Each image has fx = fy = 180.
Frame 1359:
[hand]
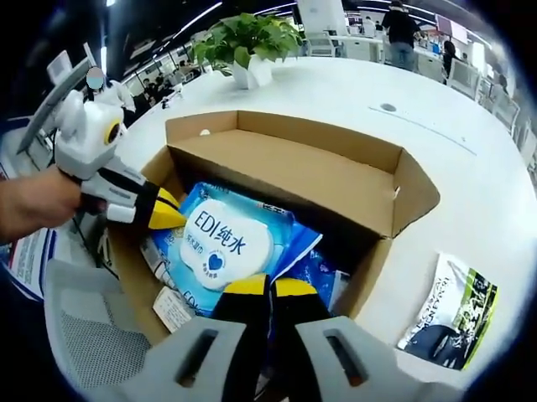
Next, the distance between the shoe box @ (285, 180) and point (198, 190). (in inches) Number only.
4.7
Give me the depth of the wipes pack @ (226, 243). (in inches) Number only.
5.5
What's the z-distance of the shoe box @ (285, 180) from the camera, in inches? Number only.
5.4
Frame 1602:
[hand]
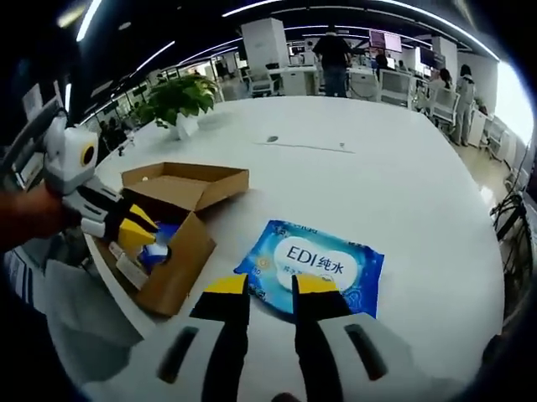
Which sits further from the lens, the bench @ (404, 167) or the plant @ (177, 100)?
plant
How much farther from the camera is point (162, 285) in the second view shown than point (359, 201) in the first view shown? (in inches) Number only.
2.5
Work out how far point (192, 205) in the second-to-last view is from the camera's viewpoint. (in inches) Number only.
7.8
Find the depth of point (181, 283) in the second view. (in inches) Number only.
8.4
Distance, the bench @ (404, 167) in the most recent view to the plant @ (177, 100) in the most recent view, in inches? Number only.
31.6
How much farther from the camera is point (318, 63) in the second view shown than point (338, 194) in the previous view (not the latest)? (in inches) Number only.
77.2
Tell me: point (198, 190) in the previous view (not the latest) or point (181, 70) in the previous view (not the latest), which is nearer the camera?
point (198, 190) in the previous view (not the latest)
